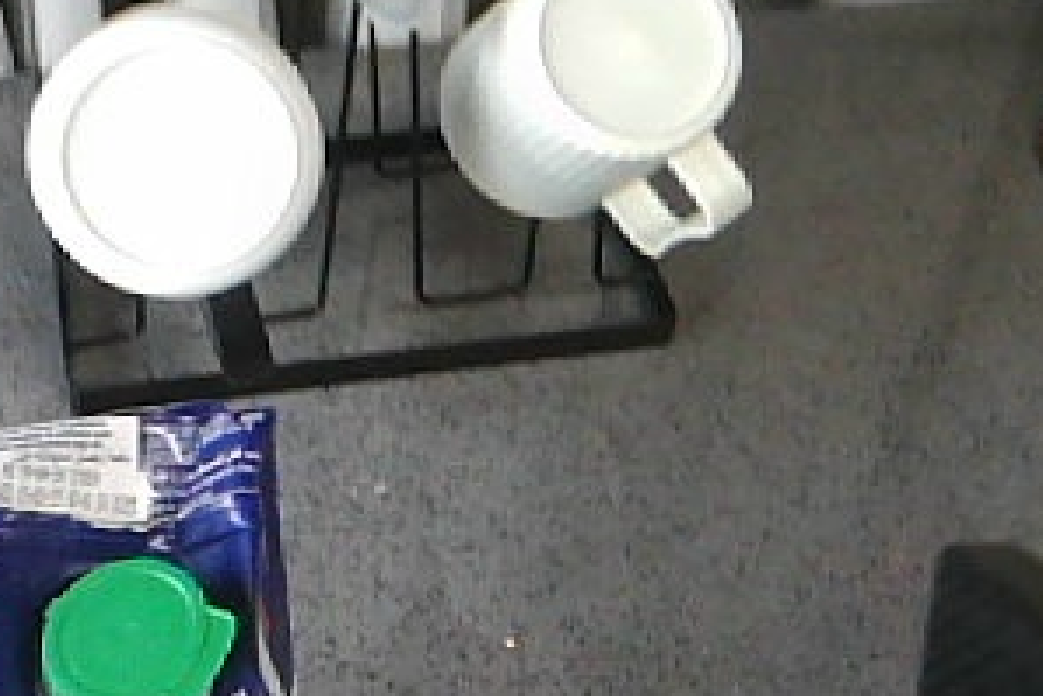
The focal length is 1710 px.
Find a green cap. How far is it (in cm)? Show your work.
Location: (138, 641)
Opposite edges: (43, 650), (229, 650)
Span in the image = 229 - 43 = 186 px
True span ~ 3.4 cm
Depth = focal length * true span / span in the image = 1710 * 3.4 / 186 = 31.3 cm
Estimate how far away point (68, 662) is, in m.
0.315
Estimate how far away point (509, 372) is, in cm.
63.8
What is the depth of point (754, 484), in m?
0.605
